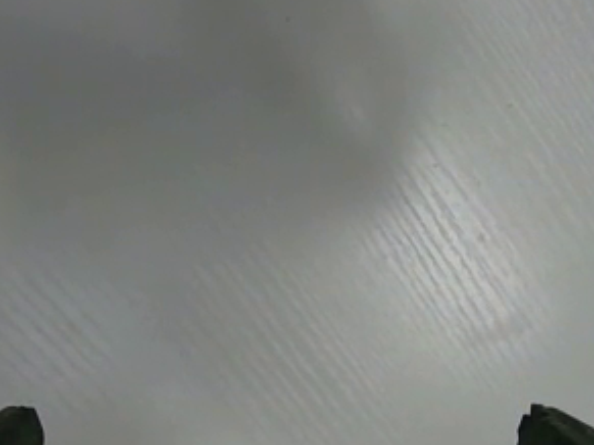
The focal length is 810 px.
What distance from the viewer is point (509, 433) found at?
11.32 inches

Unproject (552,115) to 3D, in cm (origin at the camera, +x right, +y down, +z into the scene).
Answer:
(8.0, -3.3, 25.7)

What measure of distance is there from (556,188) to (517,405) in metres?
0.08

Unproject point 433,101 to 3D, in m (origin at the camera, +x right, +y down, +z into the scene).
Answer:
(0.042, -0.037, 0.255)

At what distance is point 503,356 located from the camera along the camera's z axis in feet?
0.92

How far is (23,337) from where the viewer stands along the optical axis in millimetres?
272

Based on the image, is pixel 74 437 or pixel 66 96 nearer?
pixel 66 96

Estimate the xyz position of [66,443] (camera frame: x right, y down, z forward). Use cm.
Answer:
(-8.3, 8.0, 28.3)

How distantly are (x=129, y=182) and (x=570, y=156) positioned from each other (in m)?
0.14

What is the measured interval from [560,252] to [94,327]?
159 mm

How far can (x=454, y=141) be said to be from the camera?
259 millimetres

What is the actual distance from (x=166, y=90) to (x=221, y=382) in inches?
3.97

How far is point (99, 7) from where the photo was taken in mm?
245

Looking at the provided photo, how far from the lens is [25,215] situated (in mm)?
261

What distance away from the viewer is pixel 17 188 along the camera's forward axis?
258 mm

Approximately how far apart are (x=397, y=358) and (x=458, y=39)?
0.11 meters

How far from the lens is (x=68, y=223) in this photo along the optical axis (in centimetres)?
26.2

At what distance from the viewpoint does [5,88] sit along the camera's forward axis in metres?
0.25

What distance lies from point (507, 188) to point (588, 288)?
0.05 m

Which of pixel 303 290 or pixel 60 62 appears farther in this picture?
pixel 303 290
